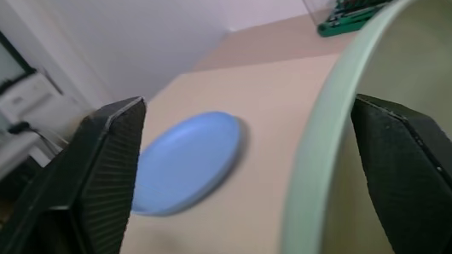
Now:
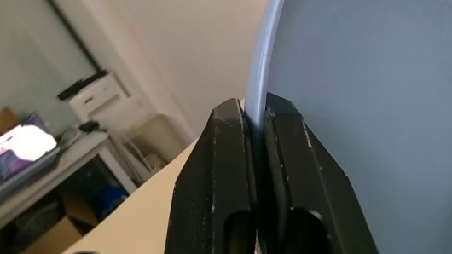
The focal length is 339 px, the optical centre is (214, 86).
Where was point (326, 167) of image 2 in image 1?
on the gripper
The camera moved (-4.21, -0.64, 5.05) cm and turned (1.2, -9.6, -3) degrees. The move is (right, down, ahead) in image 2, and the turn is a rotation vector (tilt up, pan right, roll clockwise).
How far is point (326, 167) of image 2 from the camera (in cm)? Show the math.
In image 1: it moves with the camera, so can't triangulate
Depth ≈ 6.7 cm
